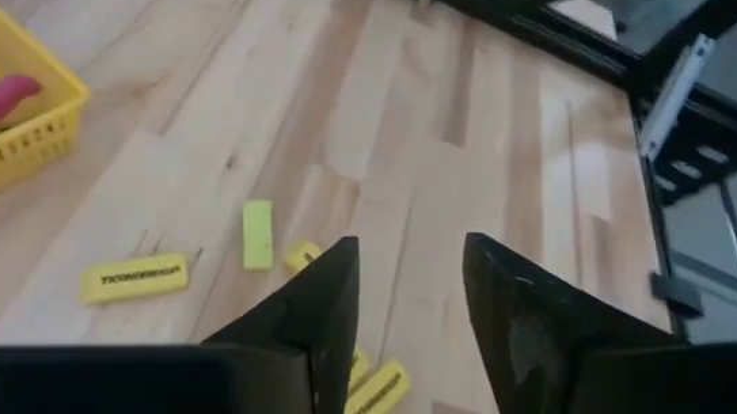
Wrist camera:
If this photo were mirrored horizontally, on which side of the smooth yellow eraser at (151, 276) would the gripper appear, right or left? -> left
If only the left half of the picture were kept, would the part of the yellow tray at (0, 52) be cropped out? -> no
